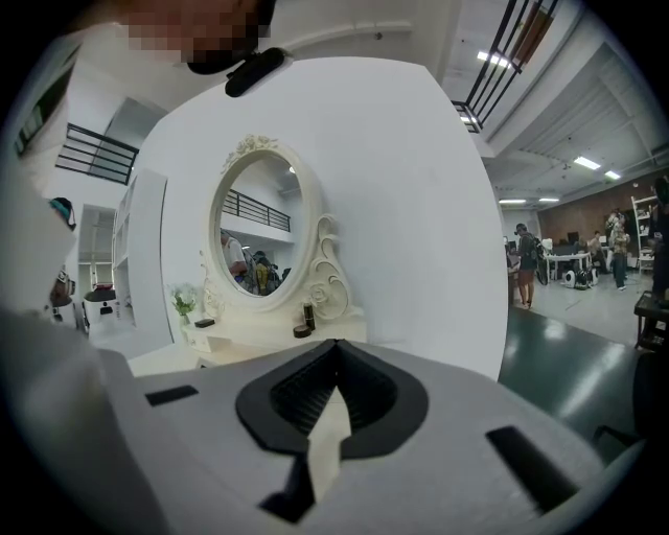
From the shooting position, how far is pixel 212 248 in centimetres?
57.4

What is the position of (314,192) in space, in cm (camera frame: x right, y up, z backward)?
(-7.0, 22.2, -46.7)

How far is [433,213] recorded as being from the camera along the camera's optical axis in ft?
1.503

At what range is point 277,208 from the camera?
1.847 ft

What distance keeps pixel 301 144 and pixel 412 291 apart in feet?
2.218

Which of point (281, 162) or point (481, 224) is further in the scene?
point (281, 162)

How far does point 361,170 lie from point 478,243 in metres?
0.474

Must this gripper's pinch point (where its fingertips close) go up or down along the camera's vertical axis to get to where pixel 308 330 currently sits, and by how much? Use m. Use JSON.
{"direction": "down", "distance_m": 0.130}

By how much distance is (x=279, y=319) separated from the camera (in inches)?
19.90

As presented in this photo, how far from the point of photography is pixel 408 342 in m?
0.472

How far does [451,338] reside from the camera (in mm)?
439

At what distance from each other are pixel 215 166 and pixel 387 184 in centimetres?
82.6

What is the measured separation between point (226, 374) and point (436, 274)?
0.550 meters

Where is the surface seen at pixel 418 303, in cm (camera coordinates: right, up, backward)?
(26.7, -13.1, -47.0)

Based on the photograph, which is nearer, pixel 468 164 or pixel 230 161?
pixel 468 164

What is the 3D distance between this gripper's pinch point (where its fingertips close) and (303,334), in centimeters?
32.5

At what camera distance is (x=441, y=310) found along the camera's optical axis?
451mm

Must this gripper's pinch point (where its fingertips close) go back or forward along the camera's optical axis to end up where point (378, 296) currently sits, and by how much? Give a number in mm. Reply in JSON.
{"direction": "forward", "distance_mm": 392}

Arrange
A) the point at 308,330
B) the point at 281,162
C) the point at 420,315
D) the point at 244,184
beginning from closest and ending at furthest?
the point at 308,330
the point at 420,315
the point at 281,162
the point at 244,184

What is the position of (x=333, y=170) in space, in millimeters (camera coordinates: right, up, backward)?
(-9, 328, -510)

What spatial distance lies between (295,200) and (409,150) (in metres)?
0.448

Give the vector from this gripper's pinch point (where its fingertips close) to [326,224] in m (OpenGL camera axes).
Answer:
(-0.022, 0.169, -0.350)

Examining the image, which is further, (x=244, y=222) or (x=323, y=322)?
(x=244, y=222)

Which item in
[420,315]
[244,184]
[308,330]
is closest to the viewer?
[308,330]

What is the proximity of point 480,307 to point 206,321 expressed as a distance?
103.9 centimetres

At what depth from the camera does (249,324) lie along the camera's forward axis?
529 millimetres

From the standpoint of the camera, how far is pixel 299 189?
0.522 m
